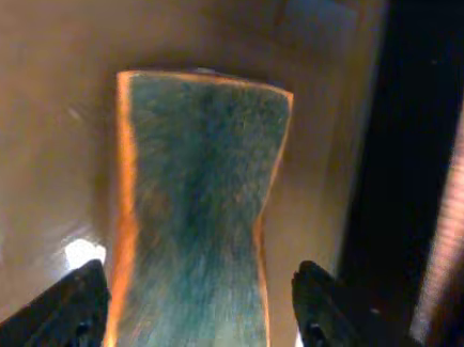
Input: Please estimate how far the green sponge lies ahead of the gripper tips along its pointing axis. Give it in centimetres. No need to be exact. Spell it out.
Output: One centimetre.
